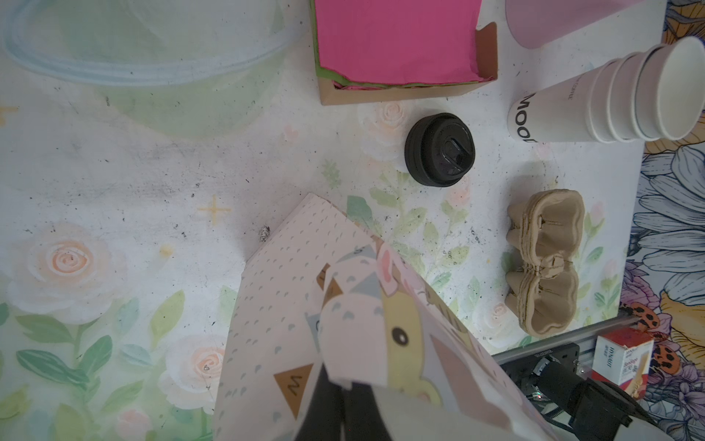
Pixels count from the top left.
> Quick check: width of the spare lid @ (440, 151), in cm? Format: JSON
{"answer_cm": 9}
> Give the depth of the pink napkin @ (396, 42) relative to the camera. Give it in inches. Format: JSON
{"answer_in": 11}
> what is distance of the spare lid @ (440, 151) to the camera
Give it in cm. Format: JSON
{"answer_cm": 31}
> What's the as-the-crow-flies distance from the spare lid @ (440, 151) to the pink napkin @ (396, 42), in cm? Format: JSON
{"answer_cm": 13}
